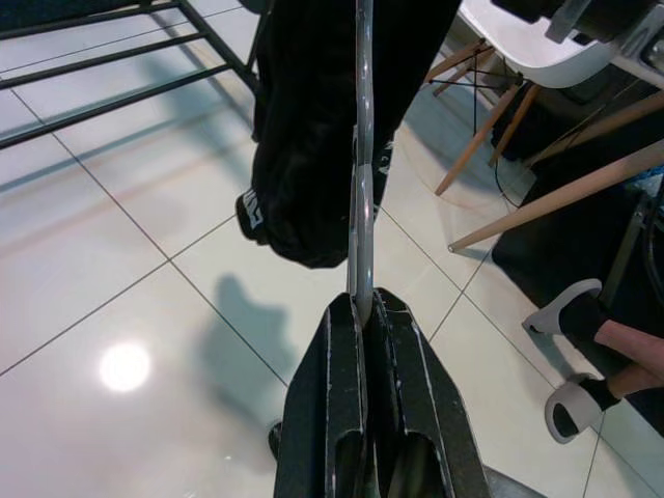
depth check: the spot at 433,398 beyond the spot at 585,394? Answer in JSON.

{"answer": false}

I'm wondering how far the spot at 420,421 is from the spot at 36,226. I need it in millimeters. A rough figure will do. Answer in JSON.

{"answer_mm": 939}

I need the depth offset of the spot at 458,226 relative to the spot at 420,421, please. I need it in millimeters. A rough figure will do. Answer in JSON.

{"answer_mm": 1307}

I'd like the distance from the camera to the spot at 383,383. I need it in millimeters. A rough figure will do. Answer in JSON.

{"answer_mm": 74}

Tell me the depth offset from the spot at 36,226 to the spot at 186,71. I need it in millimeters. A rough figure will do. Answer in JSON.

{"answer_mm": 295}

Based on this photo, what's the distance between the spot at 585,394 and the spot at 186,71? I need it in millimeters. A rough figure will do. Answer in JSON.

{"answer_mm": 1402}

